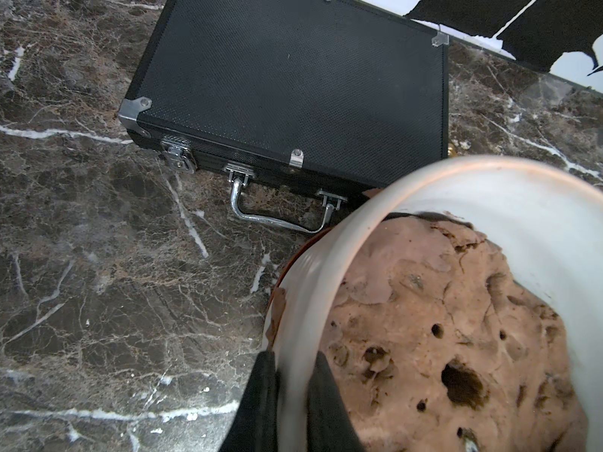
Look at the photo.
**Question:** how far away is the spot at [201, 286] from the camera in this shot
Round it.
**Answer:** Looks like 9 inches.

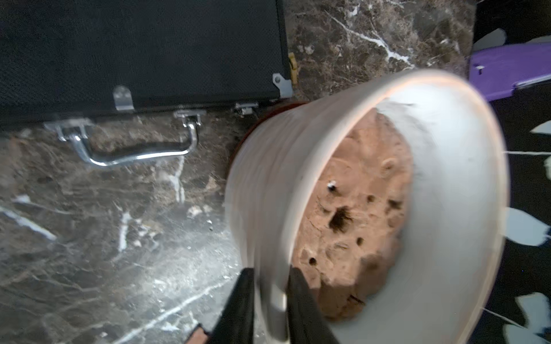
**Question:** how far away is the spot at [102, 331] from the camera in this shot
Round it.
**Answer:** Looks like 8 inches.

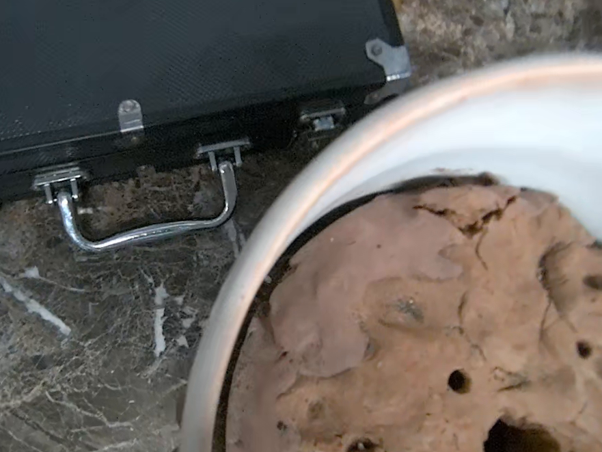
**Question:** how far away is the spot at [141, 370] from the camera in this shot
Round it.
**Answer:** Looks like 10 inches.

